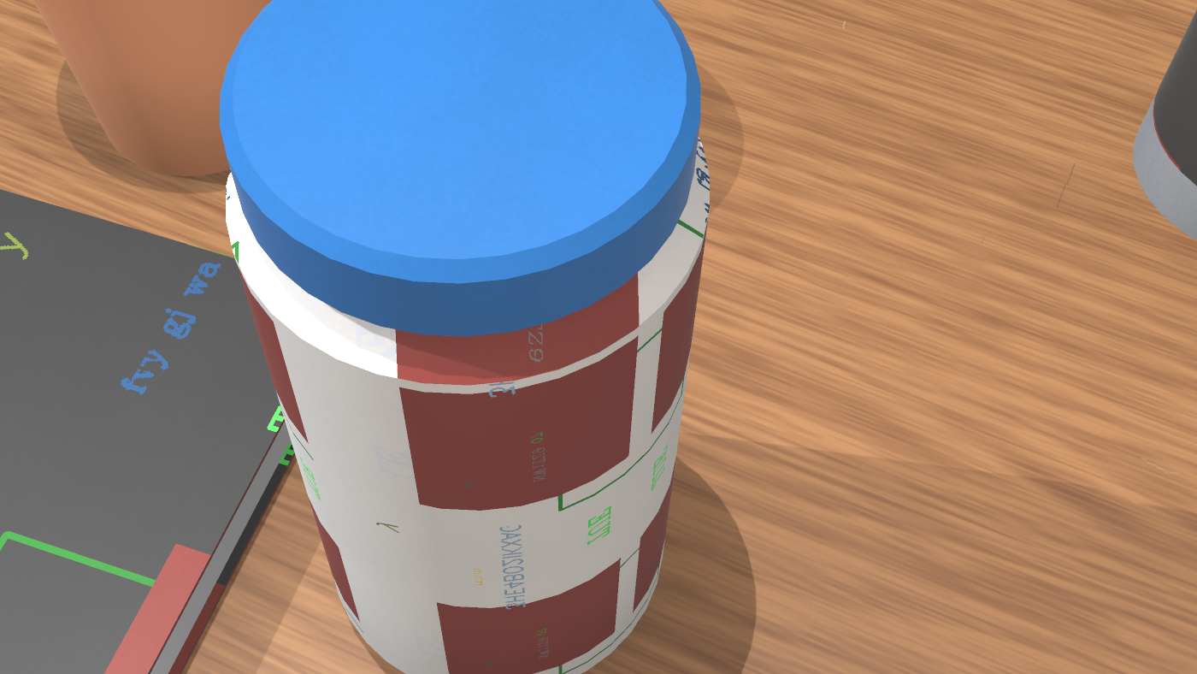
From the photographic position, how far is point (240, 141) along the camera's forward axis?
0.581 ft

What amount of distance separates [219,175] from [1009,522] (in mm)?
200

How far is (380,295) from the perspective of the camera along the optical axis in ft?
0.565

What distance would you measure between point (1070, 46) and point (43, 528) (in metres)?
0.277

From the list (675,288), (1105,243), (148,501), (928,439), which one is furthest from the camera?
(1105,243)

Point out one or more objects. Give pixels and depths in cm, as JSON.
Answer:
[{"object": "jar", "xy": [475, 306], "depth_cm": 17.2}]

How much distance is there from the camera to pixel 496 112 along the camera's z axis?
0.181 meters

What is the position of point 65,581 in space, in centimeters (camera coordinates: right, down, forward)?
(-10.1, 4.6, 27.5)

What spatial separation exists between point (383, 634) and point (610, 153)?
0.123 metres

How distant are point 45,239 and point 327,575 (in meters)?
0.101

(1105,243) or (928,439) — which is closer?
(928,439)

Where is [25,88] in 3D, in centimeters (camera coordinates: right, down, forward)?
(-14.5, -6.3, 36.5)

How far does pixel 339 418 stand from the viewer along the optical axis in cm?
19.8

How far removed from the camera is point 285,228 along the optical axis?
0.172 metres

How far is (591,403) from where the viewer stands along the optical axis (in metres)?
0.194

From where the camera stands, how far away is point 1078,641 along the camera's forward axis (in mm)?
288

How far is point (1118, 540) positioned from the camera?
301 millimetres
